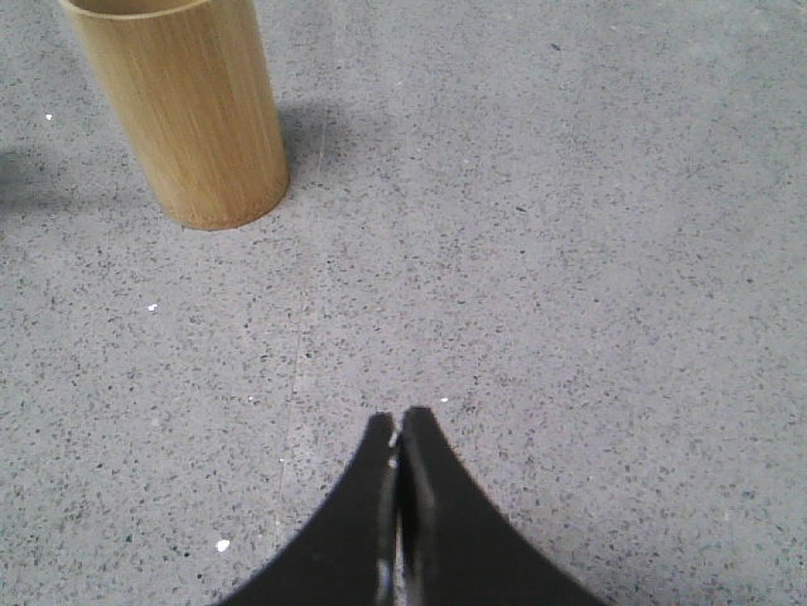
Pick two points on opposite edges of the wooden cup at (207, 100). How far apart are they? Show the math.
Real size ≈ 7.5 cm
Edges: (119, 119), (270, 87)
Size in the image = sqrt((270 - 119)^2 + (119 - 87)^2) = 154 px
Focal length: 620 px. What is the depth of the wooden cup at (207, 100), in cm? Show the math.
Distance = focal length * real size / size in the image = 620 * 7.5 / 154 = 30.2 cm
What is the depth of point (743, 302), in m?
0.32
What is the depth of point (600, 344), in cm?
30.7
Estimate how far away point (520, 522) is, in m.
0.26
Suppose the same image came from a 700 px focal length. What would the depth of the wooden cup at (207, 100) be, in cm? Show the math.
Distance = focal length * real size / size in the image = 700 * 7.5 / 154 = 34.1 cm
